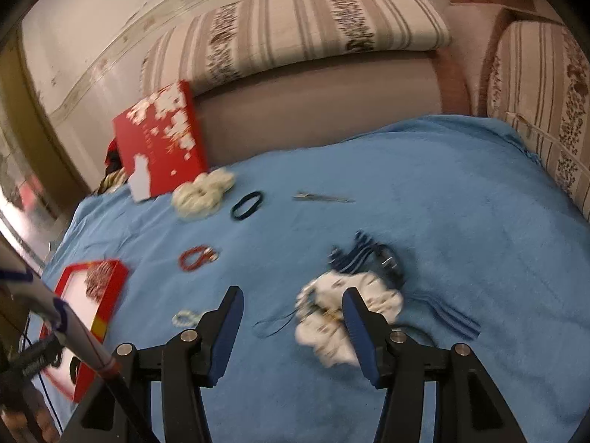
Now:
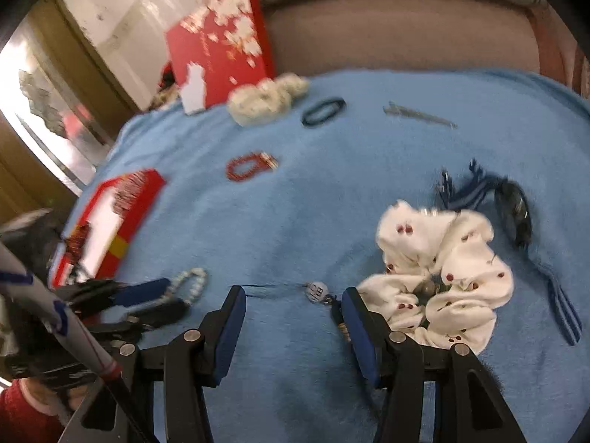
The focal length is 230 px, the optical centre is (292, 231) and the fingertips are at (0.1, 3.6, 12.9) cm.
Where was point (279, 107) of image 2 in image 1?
[212, 202]
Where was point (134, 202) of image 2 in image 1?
[105, 290]
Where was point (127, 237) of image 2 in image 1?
[106, 319]
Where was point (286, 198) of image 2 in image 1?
[227, 283]
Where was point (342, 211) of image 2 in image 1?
[267, 288]
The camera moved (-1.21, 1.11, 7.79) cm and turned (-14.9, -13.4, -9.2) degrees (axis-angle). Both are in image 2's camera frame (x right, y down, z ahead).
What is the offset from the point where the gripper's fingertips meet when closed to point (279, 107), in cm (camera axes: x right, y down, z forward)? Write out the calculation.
Same point in image 1: (212, 202)
Lens distortion: too large to triangulate
Depth ≈ 27.6 cm
Right of the camera ≈ -1.8 cm
Down from the camera ≈ -16.7 cm
Offset = (right, down, depth) − fingertips = (-1.8, -16.7, 27.6) − (0.1, 3.6, 12.9) = (-1.9, -20.3, 14.7) cm
Between the fingers? no
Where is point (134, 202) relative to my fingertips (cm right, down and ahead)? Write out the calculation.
Same point in image 1: (105, 290)
Lens distortion: too large to triangulate
Depth ≈ 25.9 cm
Right of the camera ≈ -21.8 cm
Down from the camera ≈ -4.0 cm
Offset = (right, down, depth) − fingertips = (-21.8, -4.0, 25.9) − (0.1, 3.6, 12.9) = (-21.9, -7.6, 13.0) cm
Between the fingers? no
